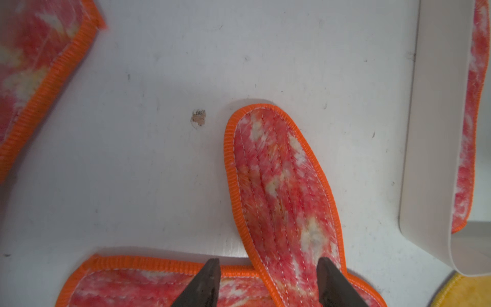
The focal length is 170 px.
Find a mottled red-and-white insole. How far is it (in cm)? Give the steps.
Position in the image: (283, 206)
Edge pixels: (242, 240), (333, 197)
Span in the image = sqrt((333 - 242)^2 + (240 - 197)^2) = 101 px
Physical span: about 8.0 cm
Distance = focal length * physical span / span in the image = 170 * 8.0 / 101 = 13.5 cm
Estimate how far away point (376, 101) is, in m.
0.161
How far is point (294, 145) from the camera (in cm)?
13.5
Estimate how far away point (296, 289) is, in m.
0.070
